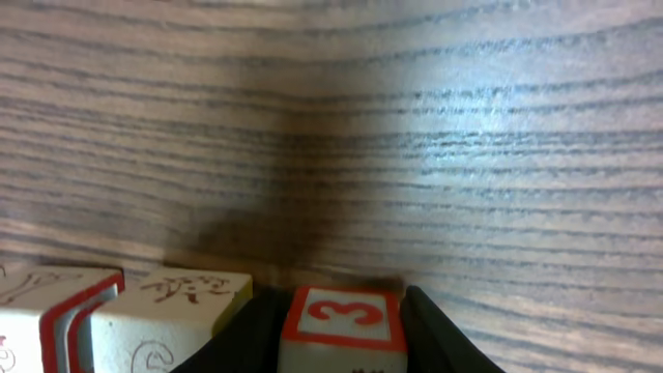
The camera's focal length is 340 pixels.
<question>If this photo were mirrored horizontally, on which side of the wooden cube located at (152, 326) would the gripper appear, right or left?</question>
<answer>left</answer>
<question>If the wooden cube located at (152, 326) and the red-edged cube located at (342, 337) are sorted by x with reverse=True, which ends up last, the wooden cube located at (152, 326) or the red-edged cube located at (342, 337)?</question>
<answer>the wooden cube</answer>
